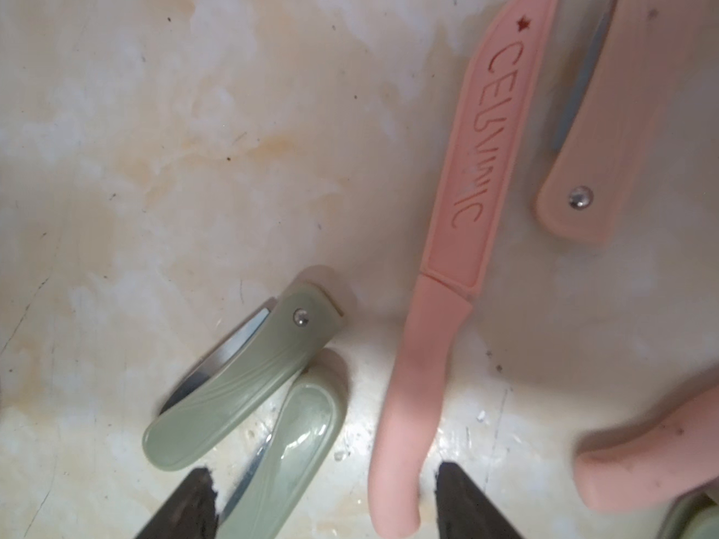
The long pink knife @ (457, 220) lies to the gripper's right.
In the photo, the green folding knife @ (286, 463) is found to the left of the gripper.
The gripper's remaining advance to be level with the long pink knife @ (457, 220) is 5 cm.
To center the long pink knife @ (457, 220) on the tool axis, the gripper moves 4 cm right and 5 cm up.
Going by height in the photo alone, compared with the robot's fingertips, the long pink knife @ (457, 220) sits higher.
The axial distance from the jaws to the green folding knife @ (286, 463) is 4 cm.
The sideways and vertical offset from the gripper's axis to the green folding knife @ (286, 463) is 1 cm left and 3 cm down.
